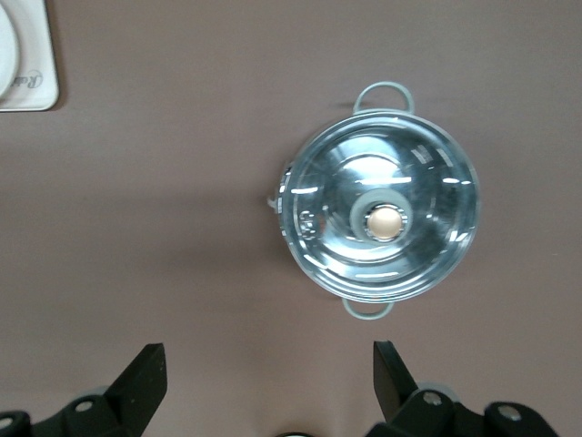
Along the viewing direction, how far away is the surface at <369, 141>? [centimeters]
50.8cm
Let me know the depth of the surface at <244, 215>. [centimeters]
59.2cm
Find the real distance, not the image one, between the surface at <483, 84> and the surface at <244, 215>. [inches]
16.5in
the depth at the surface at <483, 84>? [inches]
20.4in
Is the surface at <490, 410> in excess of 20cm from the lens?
no
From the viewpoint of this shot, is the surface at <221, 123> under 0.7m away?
yes
